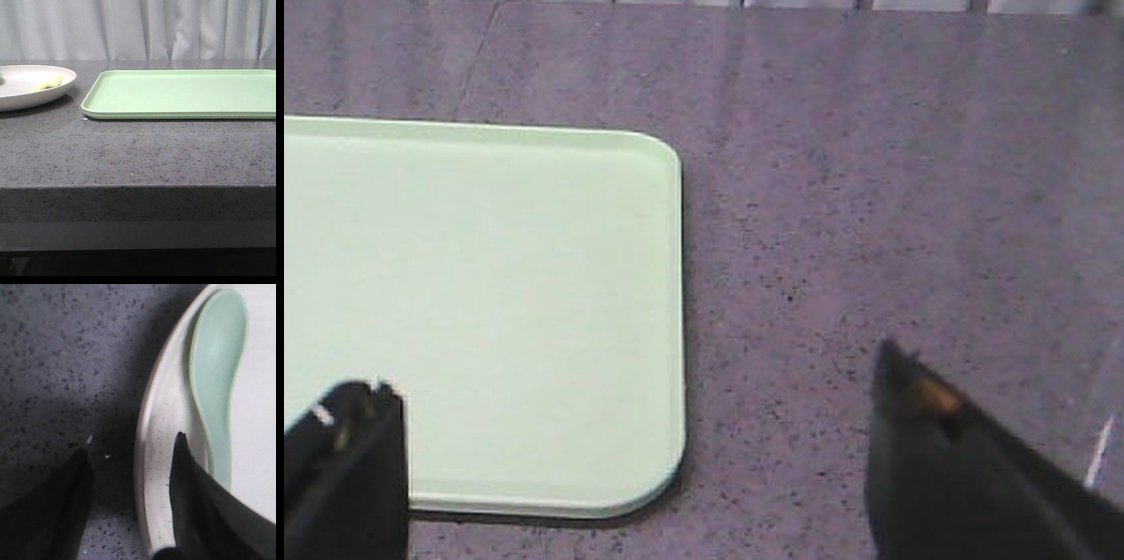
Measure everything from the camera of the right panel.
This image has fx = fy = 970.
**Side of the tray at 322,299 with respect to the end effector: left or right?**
left

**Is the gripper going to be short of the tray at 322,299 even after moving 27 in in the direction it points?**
no

